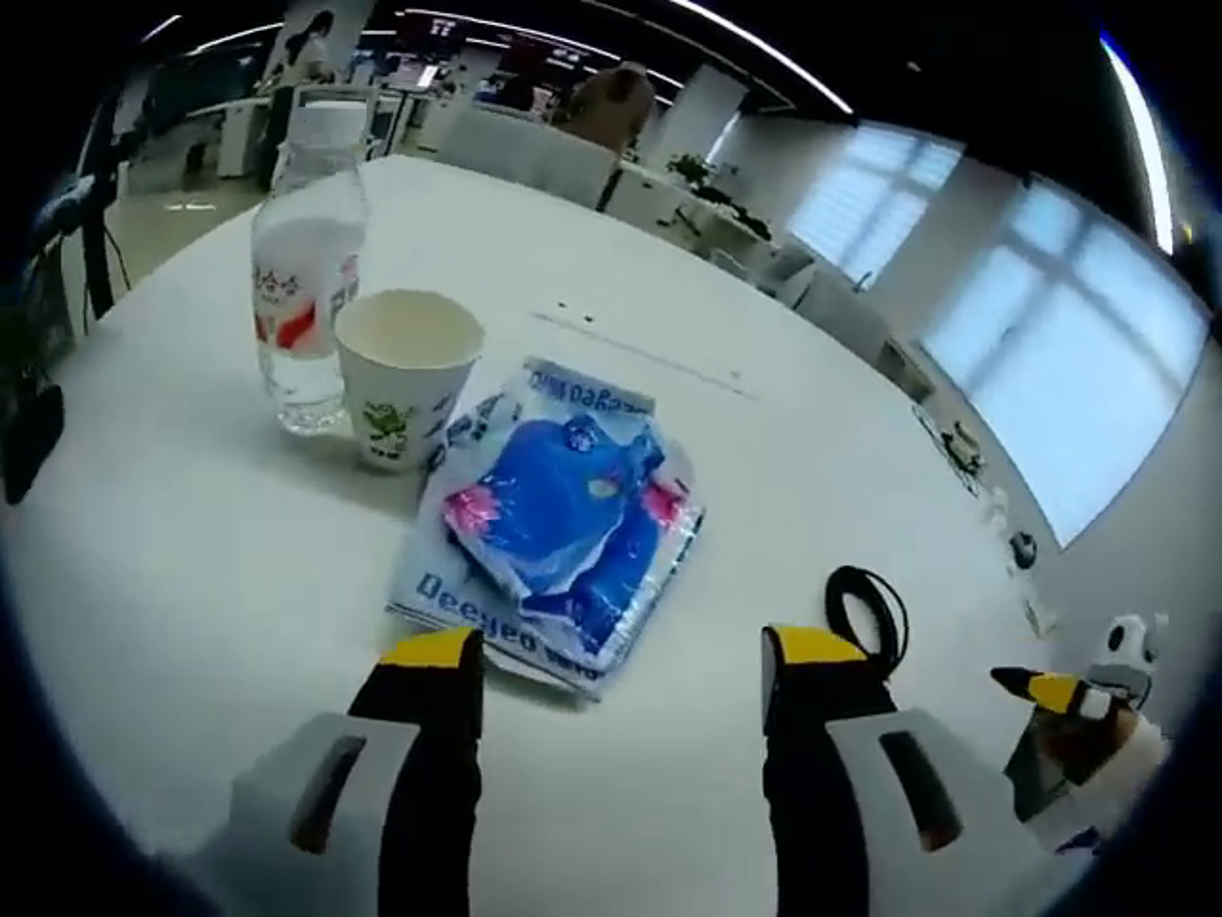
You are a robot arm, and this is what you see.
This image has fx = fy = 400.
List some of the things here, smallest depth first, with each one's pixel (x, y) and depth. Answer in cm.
1. white paper cup: [407, 358], 18.7 cm
2. blue plastic package: [556, 514], 19.8 cm
3. green potted plant: [695, 170], 283.0 cm

